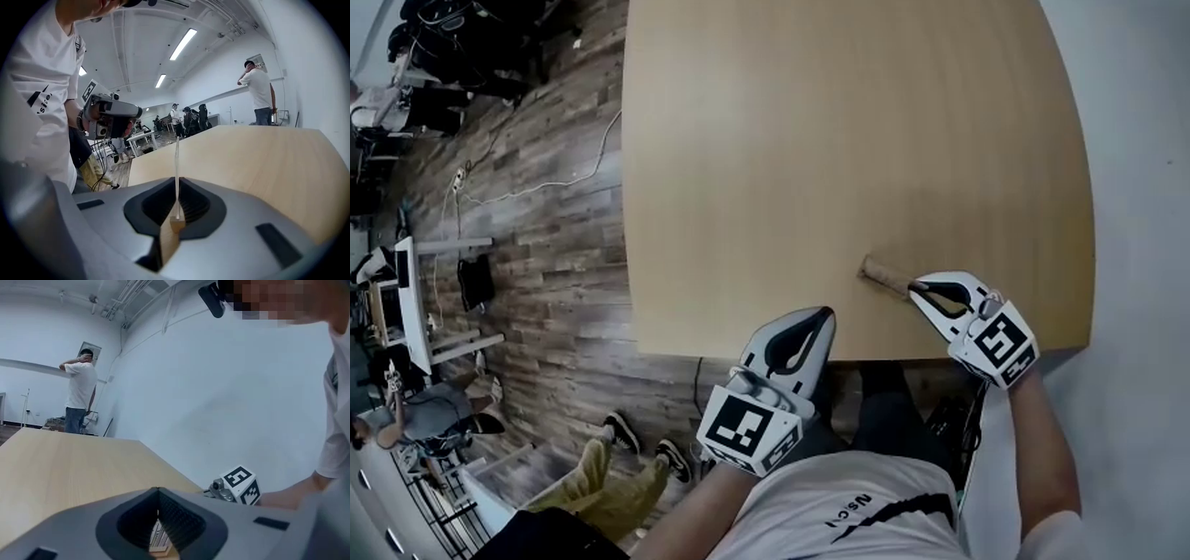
Depth reading at the standing person at pixel column 78, row 390? 1.02 meters
Depth reading at point column 136, row 366? 1.48 meters
Depth reading at point column 116, row 344? 2.17 meters
Depth reading at point column 210, row 395? 0.69 meters
Depth reading at point column 103, row 343? 1.96 meters
